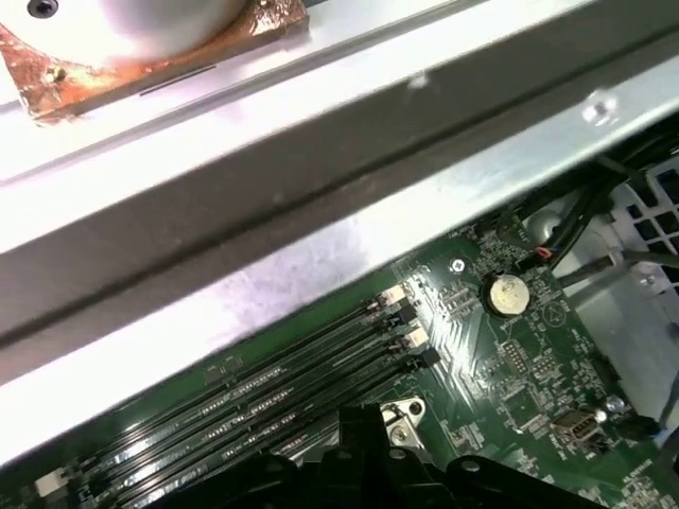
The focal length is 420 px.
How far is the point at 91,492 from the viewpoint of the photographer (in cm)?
15.9

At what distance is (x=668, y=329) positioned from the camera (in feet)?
0.750

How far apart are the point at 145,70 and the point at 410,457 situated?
0.222m

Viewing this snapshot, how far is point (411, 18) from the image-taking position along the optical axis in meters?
0.259

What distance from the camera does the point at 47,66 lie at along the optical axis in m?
0.213

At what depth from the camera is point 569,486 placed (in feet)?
0.627

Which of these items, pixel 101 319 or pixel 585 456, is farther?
pixel 585 456

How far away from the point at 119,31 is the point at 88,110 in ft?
0.146

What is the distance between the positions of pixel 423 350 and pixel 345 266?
0.145 m

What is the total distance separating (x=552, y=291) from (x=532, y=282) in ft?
0.037

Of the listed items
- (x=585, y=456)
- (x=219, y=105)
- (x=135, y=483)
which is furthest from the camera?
(x=219, y=105)

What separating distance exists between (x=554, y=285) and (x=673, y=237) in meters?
0.067

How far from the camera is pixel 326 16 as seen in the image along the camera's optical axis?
25.1 cm

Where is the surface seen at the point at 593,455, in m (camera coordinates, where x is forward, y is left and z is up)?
(0.195, -0.120, -0.092)

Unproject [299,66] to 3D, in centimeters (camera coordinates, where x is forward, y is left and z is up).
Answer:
(24.3, 2.2, 11.1)

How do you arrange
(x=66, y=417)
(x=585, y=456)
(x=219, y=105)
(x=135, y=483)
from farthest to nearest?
(x=219, y=105) → (x=585, y=456) → (x=135, y=483) → (x=66, y=417)

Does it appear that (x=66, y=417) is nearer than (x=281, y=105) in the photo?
Yes

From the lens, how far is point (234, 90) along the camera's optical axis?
0.769 ft

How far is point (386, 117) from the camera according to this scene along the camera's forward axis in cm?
4.8

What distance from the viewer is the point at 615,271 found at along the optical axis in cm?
23.3

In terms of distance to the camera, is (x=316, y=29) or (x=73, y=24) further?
(x=316, y=29)

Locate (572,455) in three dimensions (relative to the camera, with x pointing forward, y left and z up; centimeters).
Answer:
(19.4, -10.9, -9.2)

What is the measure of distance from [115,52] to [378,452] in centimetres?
22.1
